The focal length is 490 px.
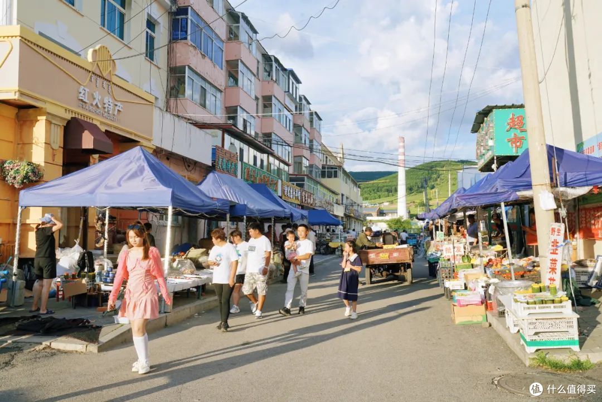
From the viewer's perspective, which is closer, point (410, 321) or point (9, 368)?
point (9, 368)

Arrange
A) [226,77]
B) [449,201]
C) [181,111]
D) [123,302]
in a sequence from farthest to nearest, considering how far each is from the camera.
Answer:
[226,77] > [181,111] > [449,201] > [123,302]

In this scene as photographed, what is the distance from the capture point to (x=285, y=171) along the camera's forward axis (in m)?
41.3

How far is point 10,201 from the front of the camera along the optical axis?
1228 centimetres

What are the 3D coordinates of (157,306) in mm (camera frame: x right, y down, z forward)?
(-1770, 1295, 5992)

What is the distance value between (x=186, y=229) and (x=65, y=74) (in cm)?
1113

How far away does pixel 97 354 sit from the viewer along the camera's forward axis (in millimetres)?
6656

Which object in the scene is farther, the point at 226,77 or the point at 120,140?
the point at 226,77

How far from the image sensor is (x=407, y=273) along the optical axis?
51.9 feet

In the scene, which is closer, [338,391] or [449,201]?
[338,391]

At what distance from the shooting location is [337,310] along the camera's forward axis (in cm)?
1076

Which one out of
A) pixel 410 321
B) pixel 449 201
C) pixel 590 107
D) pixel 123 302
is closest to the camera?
pixel 123 302

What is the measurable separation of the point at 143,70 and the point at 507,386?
756 inches

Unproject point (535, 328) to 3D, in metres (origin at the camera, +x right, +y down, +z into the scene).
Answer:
(2.99, 1.62, 6.18)

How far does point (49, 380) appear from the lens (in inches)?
214

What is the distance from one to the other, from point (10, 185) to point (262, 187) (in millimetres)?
10414

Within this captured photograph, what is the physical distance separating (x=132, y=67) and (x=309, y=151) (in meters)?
36.5

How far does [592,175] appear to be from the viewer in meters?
9.21

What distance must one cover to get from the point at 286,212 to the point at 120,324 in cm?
1060

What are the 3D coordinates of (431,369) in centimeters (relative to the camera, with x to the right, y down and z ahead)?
(160, 207, 596)

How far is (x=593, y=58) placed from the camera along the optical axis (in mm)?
11867

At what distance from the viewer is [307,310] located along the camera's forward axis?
10703 millimetres

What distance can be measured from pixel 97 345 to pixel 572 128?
13.3 meters
